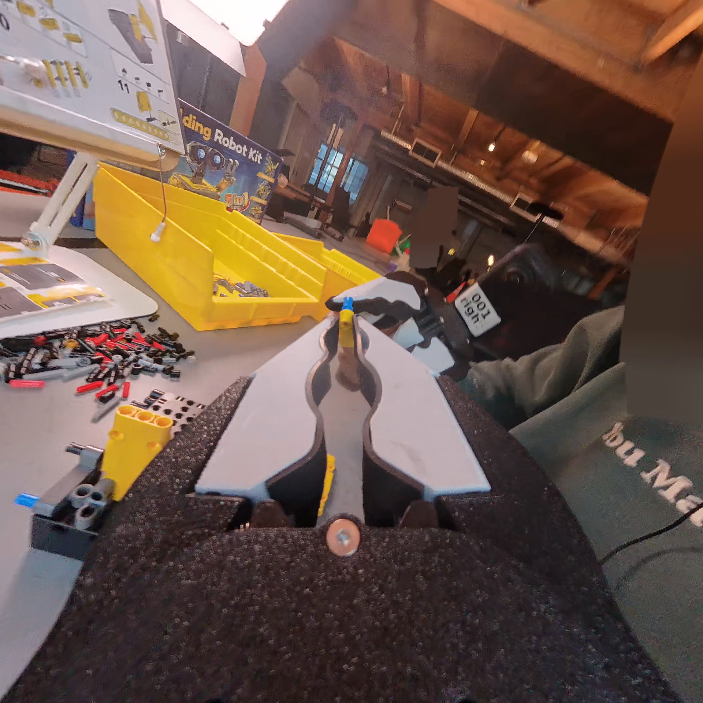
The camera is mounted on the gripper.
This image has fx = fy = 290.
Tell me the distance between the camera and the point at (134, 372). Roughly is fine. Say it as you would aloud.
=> twenty-six centimetres
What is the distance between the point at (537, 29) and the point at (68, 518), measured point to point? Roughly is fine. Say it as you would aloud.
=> four hundred forty-nine centimetres
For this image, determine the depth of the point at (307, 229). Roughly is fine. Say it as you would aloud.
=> one hundred four centimetres
